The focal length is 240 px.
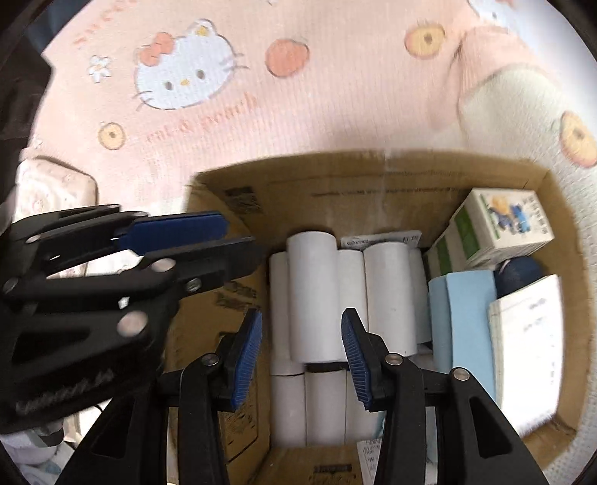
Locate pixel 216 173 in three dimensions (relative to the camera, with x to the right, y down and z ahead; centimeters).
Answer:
(-5.2, -4.4, 13.9)

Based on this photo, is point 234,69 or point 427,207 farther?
point 234,69

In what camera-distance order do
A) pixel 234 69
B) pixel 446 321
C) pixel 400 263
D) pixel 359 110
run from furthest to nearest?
1. pixel 359 110
2. pixel 234 69
3. pixel 400 263
4. pixel 446 321

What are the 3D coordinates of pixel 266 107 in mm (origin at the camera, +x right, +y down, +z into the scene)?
(-51, -215, 330)

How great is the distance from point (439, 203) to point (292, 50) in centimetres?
28.4

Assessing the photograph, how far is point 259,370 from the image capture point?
19.0 centimetres

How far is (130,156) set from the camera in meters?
0.363

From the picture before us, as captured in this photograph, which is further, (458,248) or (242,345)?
(458,248)

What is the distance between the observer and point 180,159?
376 mm

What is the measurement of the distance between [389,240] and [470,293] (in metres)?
0.093

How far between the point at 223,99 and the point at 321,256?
301 millimetres

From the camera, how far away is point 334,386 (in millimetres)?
209

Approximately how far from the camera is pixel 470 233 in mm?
143

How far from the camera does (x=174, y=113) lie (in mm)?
319

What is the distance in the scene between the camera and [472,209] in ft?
0.456

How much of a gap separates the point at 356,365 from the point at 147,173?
18.88 inches

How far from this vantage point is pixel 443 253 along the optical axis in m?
0.192

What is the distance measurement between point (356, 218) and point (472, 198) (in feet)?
0.310

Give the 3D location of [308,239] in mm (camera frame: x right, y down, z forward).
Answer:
(8, -2, 197)

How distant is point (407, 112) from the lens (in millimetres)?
311

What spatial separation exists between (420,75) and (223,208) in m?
0.345

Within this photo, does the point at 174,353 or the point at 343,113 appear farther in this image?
the point at 343,113

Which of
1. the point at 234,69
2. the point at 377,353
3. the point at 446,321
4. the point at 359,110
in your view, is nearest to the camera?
the point at 377,353
